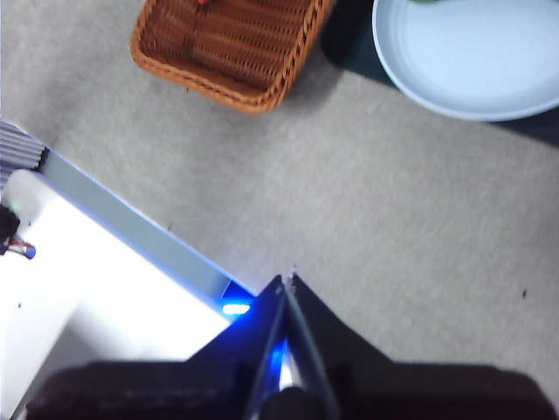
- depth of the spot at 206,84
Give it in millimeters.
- It's 367 millimetres away.
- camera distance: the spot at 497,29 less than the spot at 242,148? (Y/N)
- Y.
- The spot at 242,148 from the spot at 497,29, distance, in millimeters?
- Somewhere around 258 millimetres.
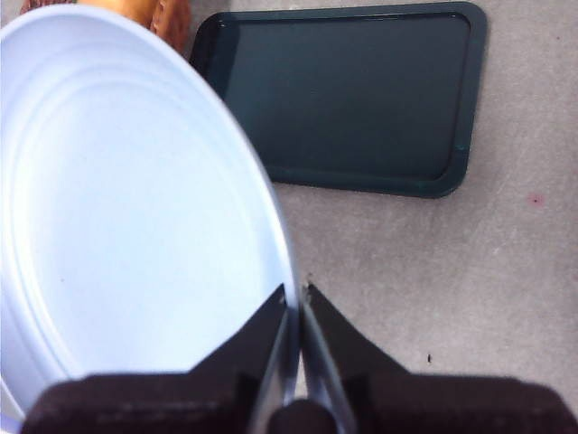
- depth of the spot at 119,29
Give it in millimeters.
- It's 136 millimetres away.
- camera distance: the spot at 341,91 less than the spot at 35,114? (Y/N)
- N.
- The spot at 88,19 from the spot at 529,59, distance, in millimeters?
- Somewhere around 310 millimetres.
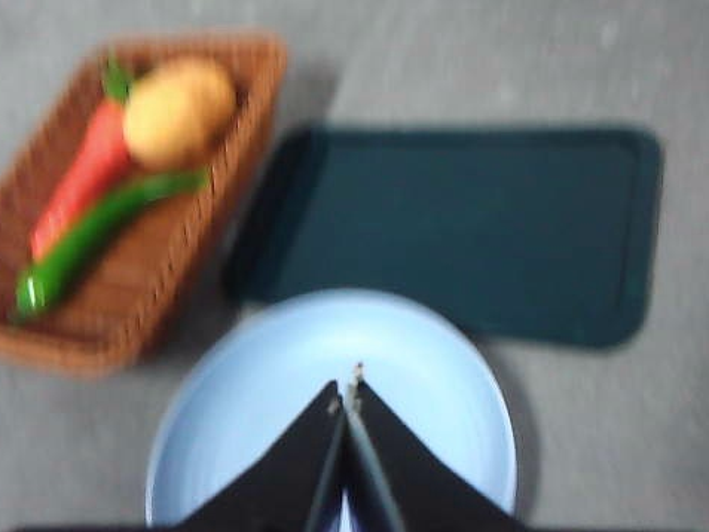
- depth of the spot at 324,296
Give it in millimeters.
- It's 431 millimetres away.
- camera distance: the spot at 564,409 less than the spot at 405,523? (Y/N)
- N.
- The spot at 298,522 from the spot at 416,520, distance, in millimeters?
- Somewhere around 14 millimetres.
